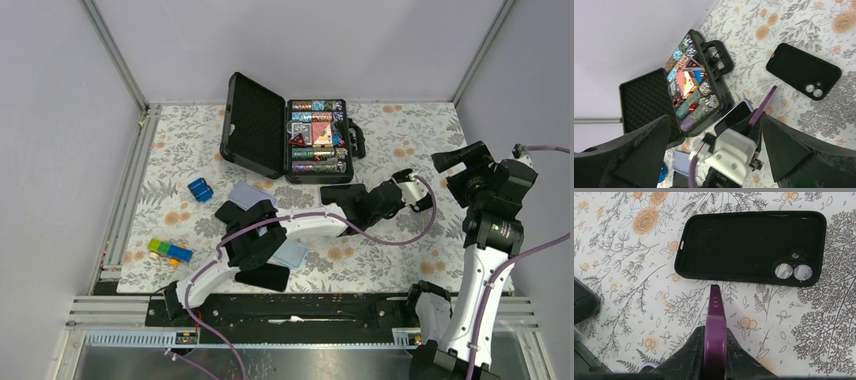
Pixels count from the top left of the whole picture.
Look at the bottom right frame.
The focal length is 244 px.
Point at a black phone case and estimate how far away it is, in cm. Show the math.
Pixel: (749, 246)
Opposite edges: (680, 239), (823, 250)
Apparent size = sqrt((823 - 680)**2 + (250 - 239)**2) = 143 px
Actual size ~ 15.3 cm
Distance from the camera = focal length * actual size / apparent size = 244 * 15.3 / 143 = 26.1 cm
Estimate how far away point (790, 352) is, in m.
0.211
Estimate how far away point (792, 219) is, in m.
0.242
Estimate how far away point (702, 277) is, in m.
0.257
